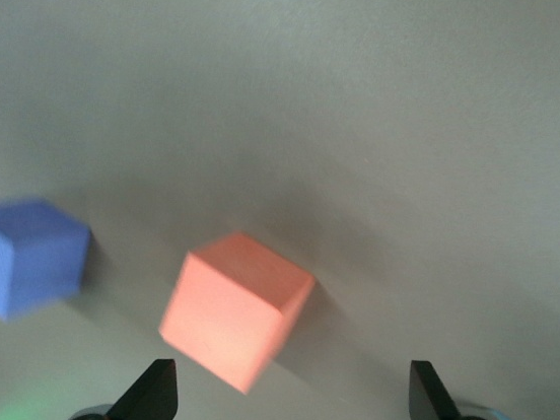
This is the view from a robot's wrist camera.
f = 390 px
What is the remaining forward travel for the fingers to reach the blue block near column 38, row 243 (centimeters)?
11.2cm

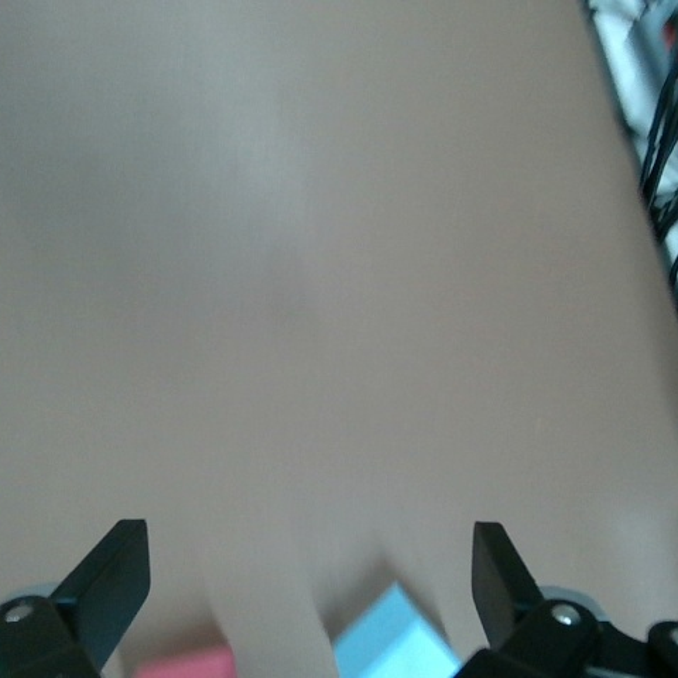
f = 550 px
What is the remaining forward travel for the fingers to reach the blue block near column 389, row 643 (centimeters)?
15.1cm

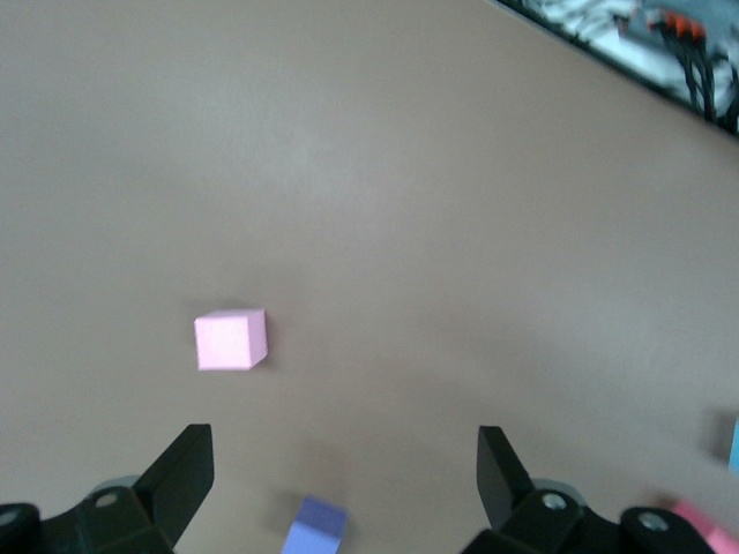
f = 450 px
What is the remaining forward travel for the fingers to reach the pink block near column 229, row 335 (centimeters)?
34.3cm

